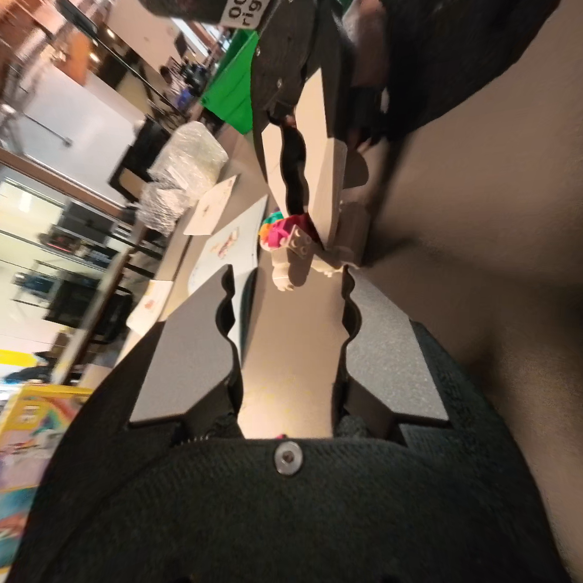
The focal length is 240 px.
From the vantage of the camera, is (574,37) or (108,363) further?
(108,363)

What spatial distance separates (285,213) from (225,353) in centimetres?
12.9

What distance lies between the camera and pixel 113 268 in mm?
2252

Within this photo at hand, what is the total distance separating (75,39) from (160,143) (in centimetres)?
560.8

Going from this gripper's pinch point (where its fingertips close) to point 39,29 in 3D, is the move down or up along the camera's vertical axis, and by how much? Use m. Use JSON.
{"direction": "up", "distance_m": 4.285}

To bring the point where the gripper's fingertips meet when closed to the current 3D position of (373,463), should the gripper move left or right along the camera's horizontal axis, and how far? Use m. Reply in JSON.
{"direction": "right", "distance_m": 0.016}

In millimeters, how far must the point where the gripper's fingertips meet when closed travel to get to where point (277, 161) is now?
87

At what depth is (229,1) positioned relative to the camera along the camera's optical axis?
0.483ft

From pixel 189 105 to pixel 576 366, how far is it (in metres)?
4.266

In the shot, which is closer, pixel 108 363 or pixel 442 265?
pixel 442 265

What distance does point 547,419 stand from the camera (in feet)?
0.318

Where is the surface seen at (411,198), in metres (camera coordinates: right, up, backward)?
(0.089, 0.069, -0.181)

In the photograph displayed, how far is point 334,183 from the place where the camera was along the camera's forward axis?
0.152 meters

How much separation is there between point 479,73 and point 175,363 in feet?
0.859

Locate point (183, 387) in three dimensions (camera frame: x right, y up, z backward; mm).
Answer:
(-30, -27, -68)

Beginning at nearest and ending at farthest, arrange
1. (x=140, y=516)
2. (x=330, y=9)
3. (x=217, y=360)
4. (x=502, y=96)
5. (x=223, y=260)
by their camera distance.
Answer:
(x=140, y=516), (x=217, y=360), (x=330, y=9), (x=502, y=96), (x=223, y=260)

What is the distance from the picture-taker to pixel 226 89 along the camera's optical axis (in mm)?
444

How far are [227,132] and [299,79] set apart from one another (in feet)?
2.109

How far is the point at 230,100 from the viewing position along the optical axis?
0.468m

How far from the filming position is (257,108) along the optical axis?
0.190 metres

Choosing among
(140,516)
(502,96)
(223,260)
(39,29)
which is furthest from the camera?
(39,29)

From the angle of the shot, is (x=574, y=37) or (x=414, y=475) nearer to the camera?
(x=414, y=475)

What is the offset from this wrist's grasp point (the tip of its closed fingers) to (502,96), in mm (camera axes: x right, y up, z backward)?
(140, 114, -10)

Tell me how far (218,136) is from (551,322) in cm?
88.3

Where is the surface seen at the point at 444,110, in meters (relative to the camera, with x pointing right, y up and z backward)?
(0.118, 0.140, -0.189)

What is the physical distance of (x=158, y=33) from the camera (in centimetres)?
494.3

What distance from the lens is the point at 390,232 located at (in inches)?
7.22
